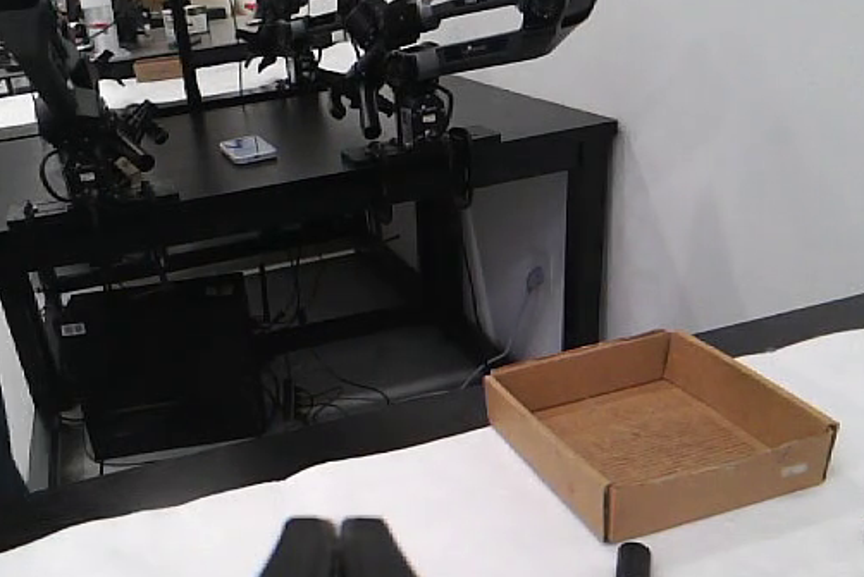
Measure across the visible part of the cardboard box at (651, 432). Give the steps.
Actual size: about 17.0 cm
Opposite edges: (525, 463), (799, 397)
Apparent size = sqrt((799 - 525)^2 + (463 - 397)^2) = 282 px
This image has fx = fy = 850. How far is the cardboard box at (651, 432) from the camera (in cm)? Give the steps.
Distance from the camera = focal length * actual size / apparent size = 850 * 17.0 / 282 = 51.2 cm
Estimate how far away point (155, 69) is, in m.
2.788
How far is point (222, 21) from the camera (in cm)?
272.0
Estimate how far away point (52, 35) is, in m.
1.056
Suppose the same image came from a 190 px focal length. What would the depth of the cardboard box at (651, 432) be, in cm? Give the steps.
Distance from the camera = focal length * actual size / apparent size = 190 * 17.0 / 282 = 11.5 cm
